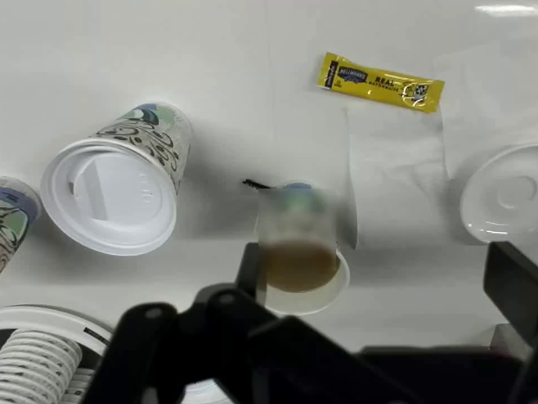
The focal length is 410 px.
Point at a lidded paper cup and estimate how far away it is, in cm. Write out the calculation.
Pixel: (124, 196)
Endpoints: (99, 252), (125, 113)
Apparent size = √((125 − 99)² + (252 − 113)²) = 141 px
Real size ≈ 11.0 cm
Depth = focal length × real size / apparent size = 410 × 11.0 / 141 = 32.0 cm
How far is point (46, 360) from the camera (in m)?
0.474
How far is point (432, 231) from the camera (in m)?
0.453
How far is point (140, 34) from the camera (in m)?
0.343
